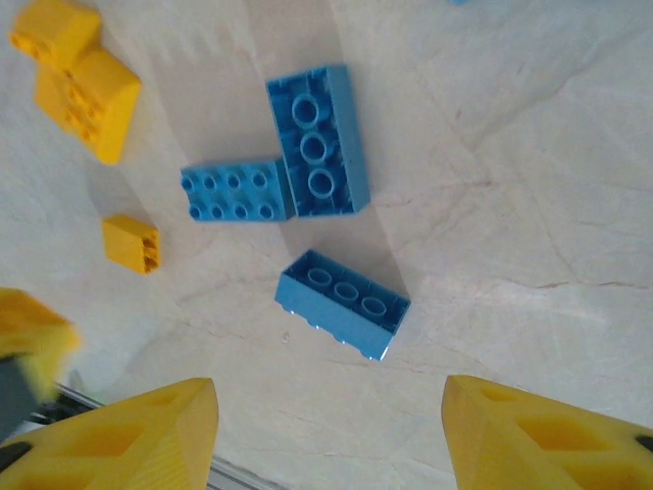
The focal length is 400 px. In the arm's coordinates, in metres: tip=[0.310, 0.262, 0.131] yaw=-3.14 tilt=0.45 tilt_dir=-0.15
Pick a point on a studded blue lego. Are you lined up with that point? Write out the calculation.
Studded blue lego: at (311, 102)
Spot straight below the gripper: (432, 232)
Gap right in the image: about -0.053 m
Gap up in the image: about 0.059 m
Image right, in the arm's axes = (cos(yaw), sin(yaw)) = (cos(-3.14), sin(-3.14)) = (-1.000, -0.002)
Image up, in the arm's axes = (-sin(yaw), cos(yaw)) = (0.002, -1.000)
Move = gap right * image right + gap up * image up = -0.053 * (-1.000, -0.002) + 0.059 * (0.002, -1.000) = (0.053, -0.059) m
New position = tip + move = (0.310, 0.262) + (0.053, -0.059) = (0.363, 0.203) m
Length of the move = sqrt(0.053^2 + (-0.059)^2) = 0.079 m
Lined up (within 0.02 m)? 0.079 >= 0.02, so no
